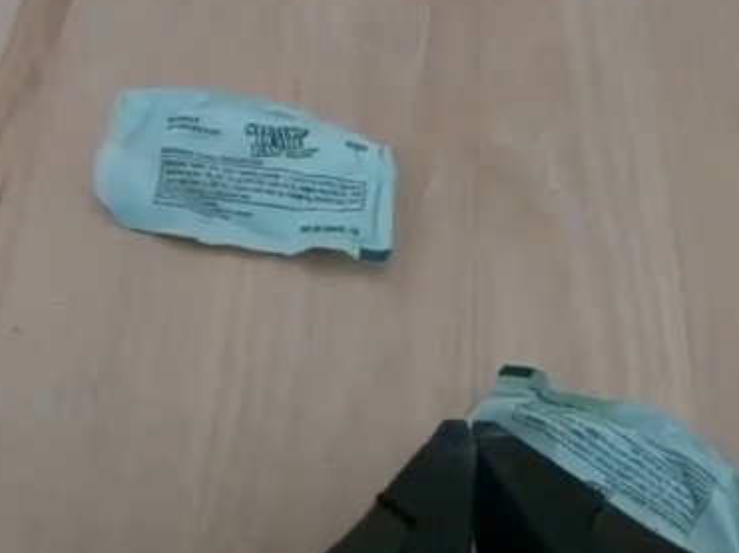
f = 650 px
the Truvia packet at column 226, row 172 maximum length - 0.06 m
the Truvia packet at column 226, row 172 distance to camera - 0.13 m
